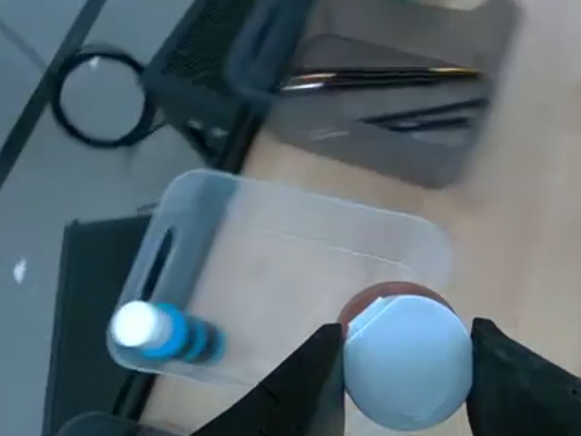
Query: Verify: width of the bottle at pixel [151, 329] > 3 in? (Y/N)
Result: N
